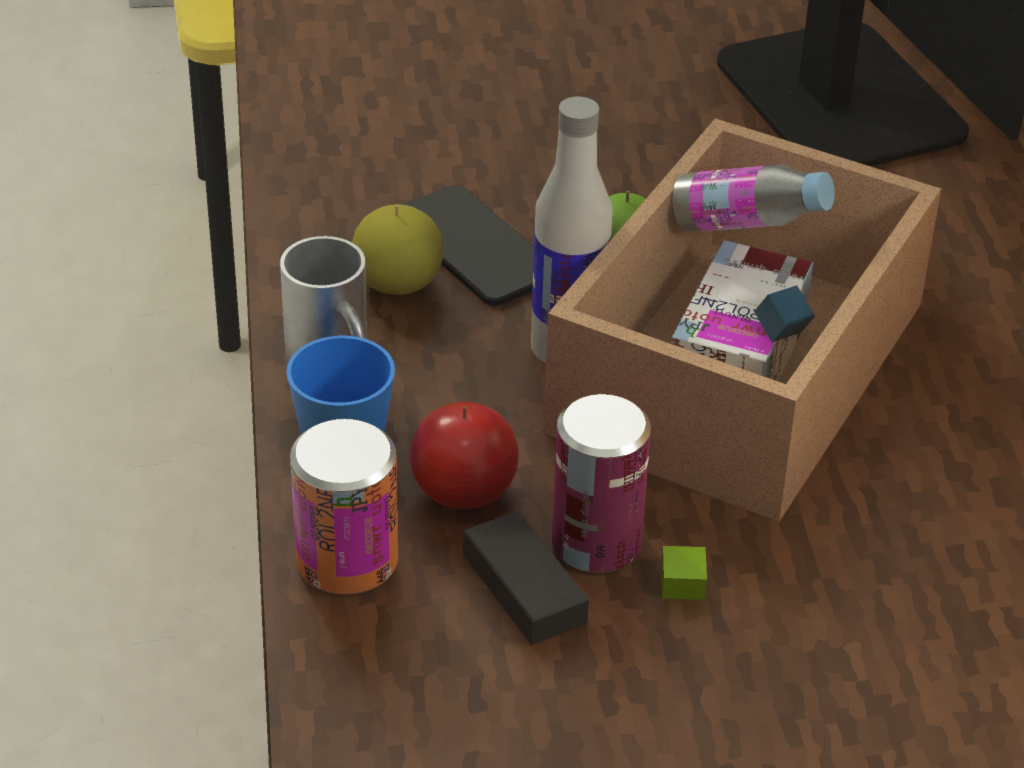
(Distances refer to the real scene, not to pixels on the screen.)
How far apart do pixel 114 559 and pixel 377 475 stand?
43.30 inches

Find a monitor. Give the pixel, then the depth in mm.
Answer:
[878,82], 2117 mm

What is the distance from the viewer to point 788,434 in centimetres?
161.9

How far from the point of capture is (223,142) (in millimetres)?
2657

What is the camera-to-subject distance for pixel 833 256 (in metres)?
1.88

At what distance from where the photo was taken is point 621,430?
61.63 inches

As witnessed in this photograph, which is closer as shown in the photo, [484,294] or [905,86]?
[484,294]

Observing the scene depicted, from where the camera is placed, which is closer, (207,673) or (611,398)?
(611,398)

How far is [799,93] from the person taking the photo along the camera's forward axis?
2100 millimetres

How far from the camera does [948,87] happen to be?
6.994ft

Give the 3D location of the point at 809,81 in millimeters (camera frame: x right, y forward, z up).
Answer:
(279, 2096, 284)

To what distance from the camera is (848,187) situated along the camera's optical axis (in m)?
1.83

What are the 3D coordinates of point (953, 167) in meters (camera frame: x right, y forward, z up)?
(0.401, 2.031, 0.197)

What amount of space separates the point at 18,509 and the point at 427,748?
1251 mm

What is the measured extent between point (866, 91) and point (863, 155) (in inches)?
4.20

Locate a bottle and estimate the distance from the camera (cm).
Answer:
(748, 197), 174.9 cm

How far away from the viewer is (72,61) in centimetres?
336.9

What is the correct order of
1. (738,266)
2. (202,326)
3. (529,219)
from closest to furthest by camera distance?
1. (738,266)
2. (529,219)
3. (202,326)

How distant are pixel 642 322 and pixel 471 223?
19.8 cm
